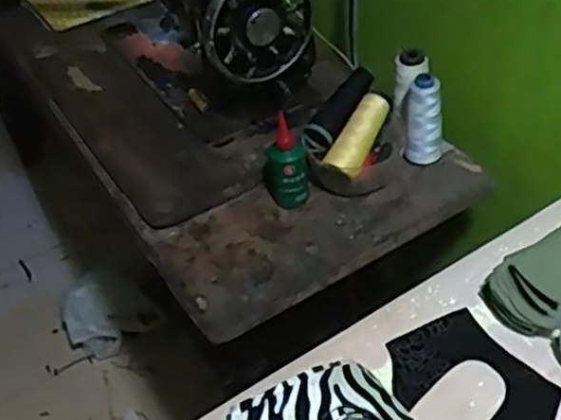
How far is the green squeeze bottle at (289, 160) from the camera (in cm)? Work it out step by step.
Opposite edges: (279, 112), (291, 210)
Physical size ≈ 11.4 cm
Apparent size = √((291 - 279)² + (210 - 112)²) = 99 px
Focal length ≈ 720 px
Depth = focal length · physical size / apparent size = 720 · 11.4 / 99 = 82.9 cm
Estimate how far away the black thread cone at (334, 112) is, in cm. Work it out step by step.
Opposite edges: (365, 69), (308, 151)
Physical size ≈ 12.0 cm
Apparent size = √((365 - 308)² + (151 - 69)²) = 100 px
Depth = focal length · physical size / apparent size = 720 · 12.0 / 100 = 86.4 cm
